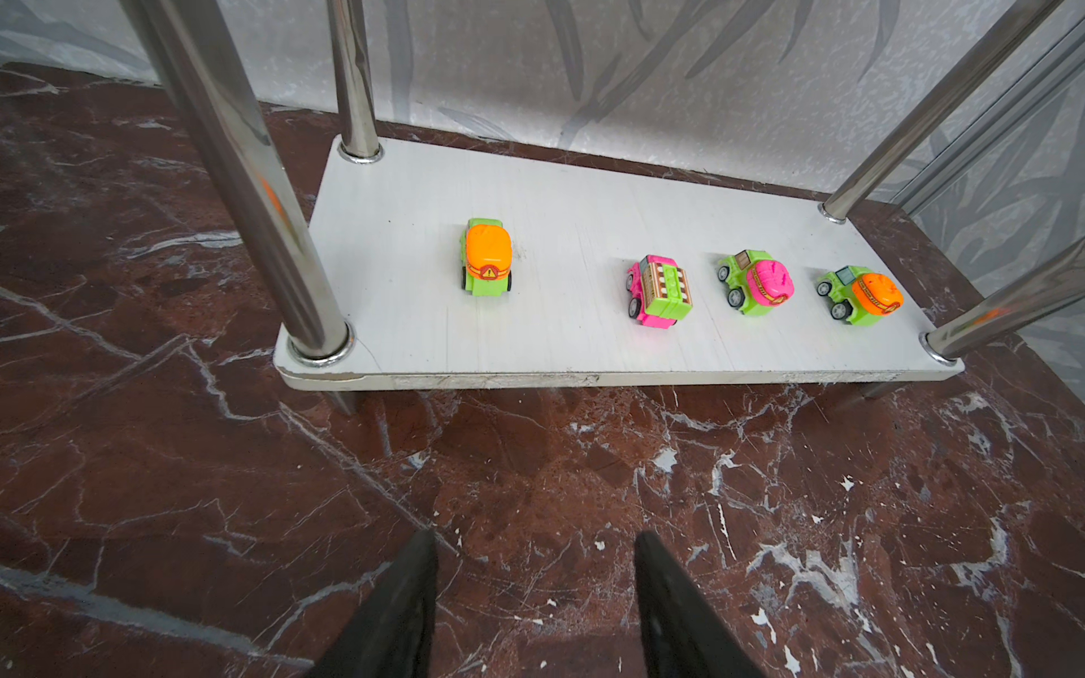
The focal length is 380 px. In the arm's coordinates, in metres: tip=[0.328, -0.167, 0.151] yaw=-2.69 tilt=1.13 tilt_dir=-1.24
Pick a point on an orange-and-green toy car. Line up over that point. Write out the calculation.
Orange-and-green toy car: at (484, 241)
Going straight down, the gripper lands at: (473, 608)
Gap right in the image ≈ -0.021 m, ignoring height (the point only appears right of the landing spot because of the viewpoint)
Gap up in the image ≈ 0.152 m
Image right, in the arm's axes = (cos(yaw), sin(yaw)) = (cos(-2.69), sin(-2.69)) = (-0.900, -0.436)
Image up, in the arm's axes = (-sin(yaw), cos(yaw)) = (0.436, -0.900)
Move = gap right · image right + gap up · image up = -0.021 · (-0.900, -0.436) + 0.152 · (0.436, -0.900) = (0.085, -0.128) m
Target = tip + move = (0.328, -0.167) + (0.085, -0.128) = (0.413, -0.295) m
Distance to move = √(0.085² + (-0.128)²) = 0.154 m
Lined up before moving (within 0.02 m)? 0.154 ≥ 0.02, so no
